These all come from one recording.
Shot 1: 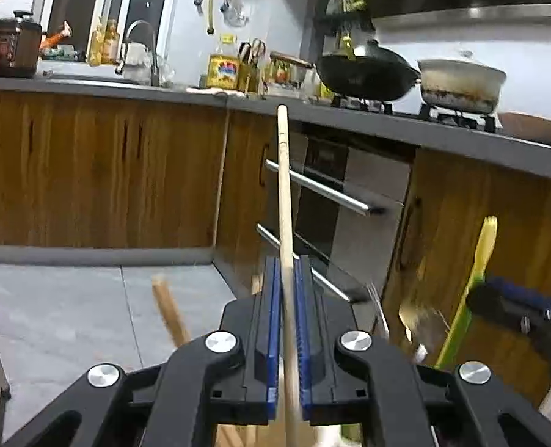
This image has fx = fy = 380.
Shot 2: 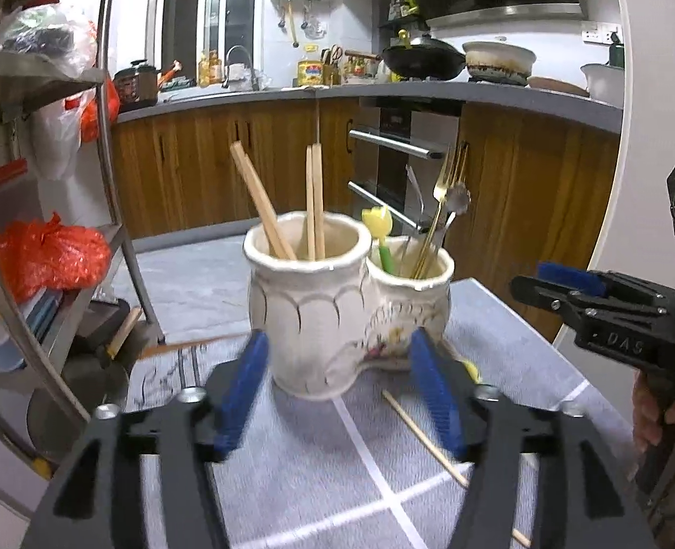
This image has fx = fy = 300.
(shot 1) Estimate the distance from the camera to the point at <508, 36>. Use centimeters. 94.4 cm
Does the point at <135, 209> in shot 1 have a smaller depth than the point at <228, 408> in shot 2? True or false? false
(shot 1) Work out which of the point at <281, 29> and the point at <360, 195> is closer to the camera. the point at <360, 195>
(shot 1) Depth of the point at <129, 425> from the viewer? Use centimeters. 6.8 cm
